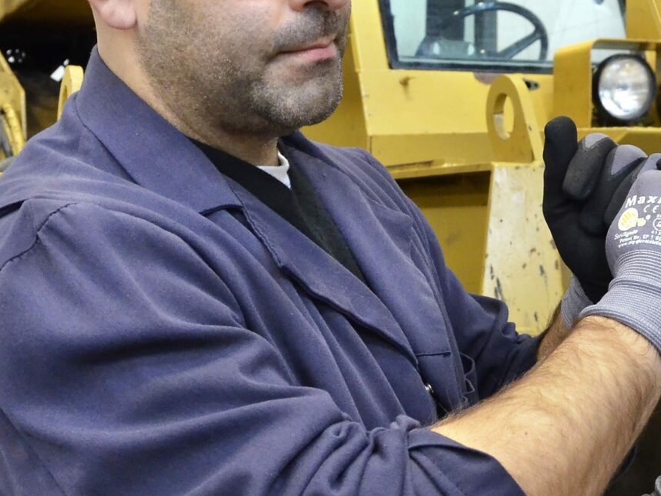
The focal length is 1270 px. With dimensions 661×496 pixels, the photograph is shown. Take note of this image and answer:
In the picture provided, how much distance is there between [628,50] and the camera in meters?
3.23

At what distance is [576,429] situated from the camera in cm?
117

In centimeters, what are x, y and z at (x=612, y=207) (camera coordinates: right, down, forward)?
(33, -5, 149)

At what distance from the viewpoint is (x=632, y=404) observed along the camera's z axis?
4.06 ft

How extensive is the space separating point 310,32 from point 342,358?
0.35 m

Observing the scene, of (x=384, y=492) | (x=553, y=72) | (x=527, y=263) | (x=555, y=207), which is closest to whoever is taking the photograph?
(x=384, y=492)

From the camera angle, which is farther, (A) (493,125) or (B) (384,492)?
(A) (493,125)

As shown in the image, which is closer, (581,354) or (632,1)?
(581,354)

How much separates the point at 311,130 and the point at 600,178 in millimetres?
2130

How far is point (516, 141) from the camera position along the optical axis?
8.36 ft

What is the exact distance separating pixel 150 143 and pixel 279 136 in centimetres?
19

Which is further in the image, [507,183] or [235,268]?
[507,183]

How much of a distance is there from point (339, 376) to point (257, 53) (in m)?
0.35

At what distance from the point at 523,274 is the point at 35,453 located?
156 cm

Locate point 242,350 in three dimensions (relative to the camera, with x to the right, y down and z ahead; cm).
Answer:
(-8, 9, 110)

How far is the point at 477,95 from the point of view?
3.50 metres

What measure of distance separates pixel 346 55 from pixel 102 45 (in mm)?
1968

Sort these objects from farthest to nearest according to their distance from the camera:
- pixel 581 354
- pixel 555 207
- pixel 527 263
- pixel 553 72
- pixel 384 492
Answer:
pixel 553 72
pixel 527 263
pixel 555 207
pixel 581 354
pixel 384 492

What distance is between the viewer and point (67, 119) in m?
1.44

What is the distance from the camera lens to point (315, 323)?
1.30 meters

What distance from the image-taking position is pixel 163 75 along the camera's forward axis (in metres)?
1.38

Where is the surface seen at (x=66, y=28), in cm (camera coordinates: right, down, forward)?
(-95, -79, 450)

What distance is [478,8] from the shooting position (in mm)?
3767
